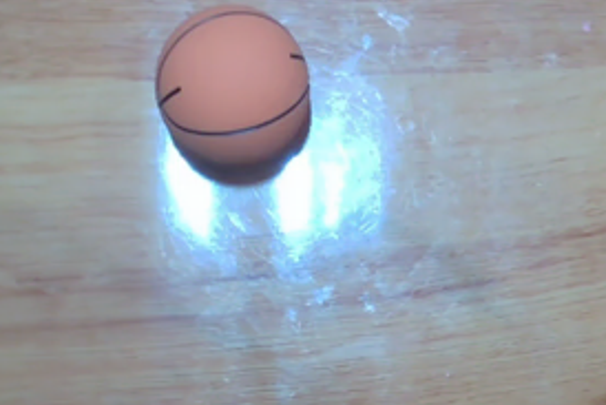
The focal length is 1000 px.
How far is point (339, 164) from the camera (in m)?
0.424
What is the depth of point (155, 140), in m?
0.424
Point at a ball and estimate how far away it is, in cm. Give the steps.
Location: (233, 71)
Edges: (232, 7), (232, 167)
Size in the image = 167 - 7 = 160 px
Physical size ≈ 5.8 cm
Depth = focal length × physical size / size in the image = 1000 × 5.8 / 160 = 36.2 cm
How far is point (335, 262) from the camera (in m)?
0.425
